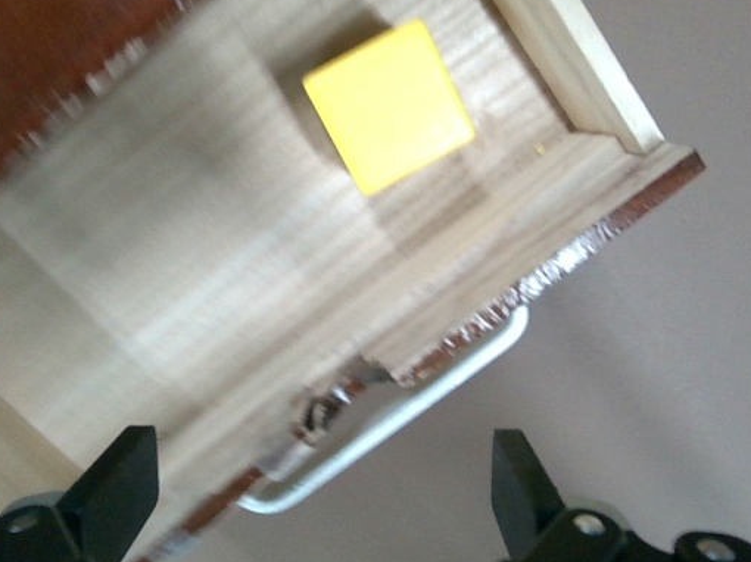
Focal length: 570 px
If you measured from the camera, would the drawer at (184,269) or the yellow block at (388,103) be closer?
the yellow block
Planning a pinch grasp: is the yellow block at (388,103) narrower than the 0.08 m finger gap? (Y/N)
Y
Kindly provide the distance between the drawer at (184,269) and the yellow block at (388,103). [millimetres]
127 mm
